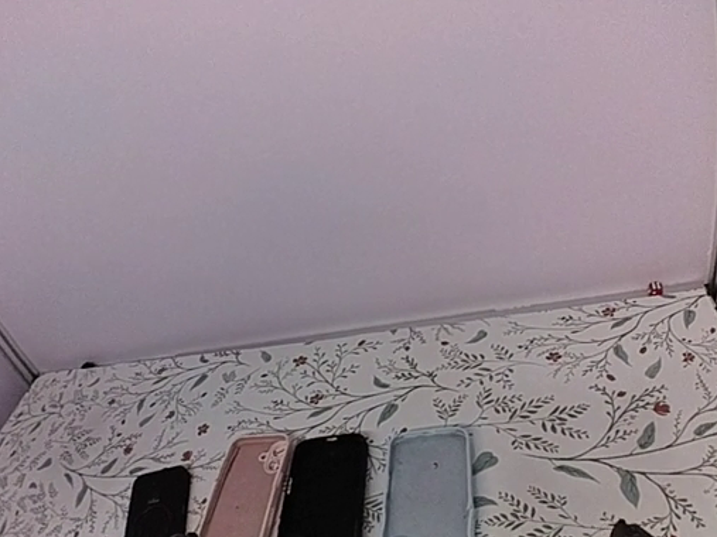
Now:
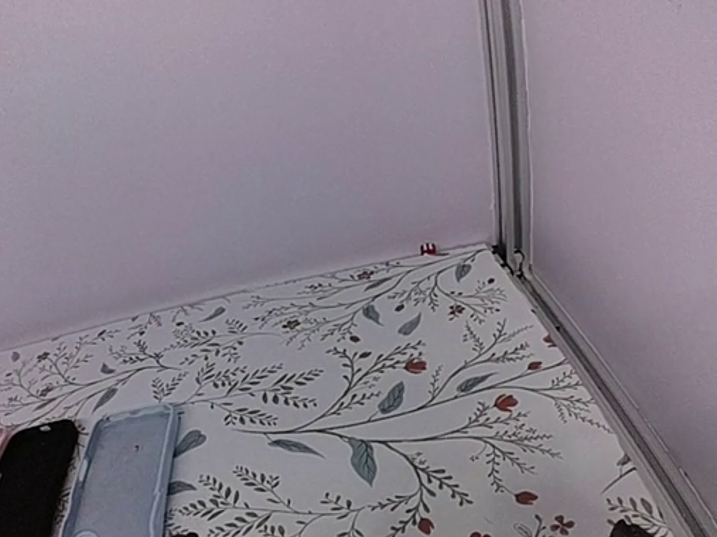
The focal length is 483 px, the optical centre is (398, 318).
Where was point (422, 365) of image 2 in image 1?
[666, 408]
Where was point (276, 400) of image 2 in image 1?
[554, 430]
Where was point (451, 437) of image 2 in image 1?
[691, 473]
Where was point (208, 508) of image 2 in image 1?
[510, 520]
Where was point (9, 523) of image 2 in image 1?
[310, 526]
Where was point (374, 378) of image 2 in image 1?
[631, 416]
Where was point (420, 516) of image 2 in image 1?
[670, 534]
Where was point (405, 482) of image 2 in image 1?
[660, 507]
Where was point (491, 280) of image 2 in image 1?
[713, 330]
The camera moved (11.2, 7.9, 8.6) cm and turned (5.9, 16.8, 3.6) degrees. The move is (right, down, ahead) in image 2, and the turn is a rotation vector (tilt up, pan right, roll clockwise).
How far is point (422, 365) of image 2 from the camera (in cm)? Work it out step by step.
Match in image 1: (666, 408)
Lens distortion: too large to triangulate
Depth ≈ 35.0 cm
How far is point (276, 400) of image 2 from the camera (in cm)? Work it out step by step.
Match in image 1: (554, 430)
Lens distortion: too large to triangulate
Depth ≈ 33.7 cm
